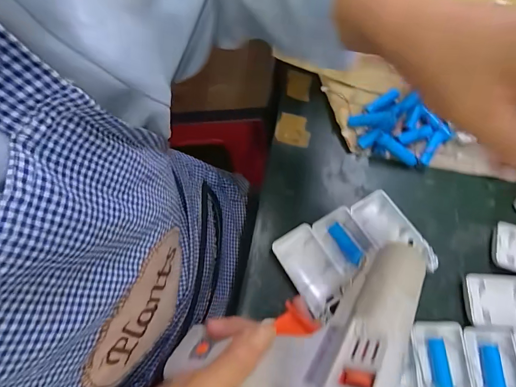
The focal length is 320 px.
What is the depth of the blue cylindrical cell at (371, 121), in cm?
36.8
